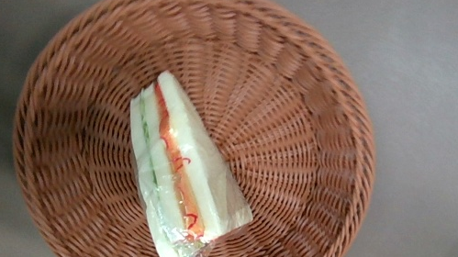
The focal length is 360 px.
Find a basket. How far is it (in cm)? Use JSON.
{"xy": [329, 120], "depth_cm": 29.6}
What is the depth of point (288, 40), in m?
0.262
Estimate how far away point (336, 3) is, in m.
0.299
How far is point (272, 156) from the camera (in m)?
0.323
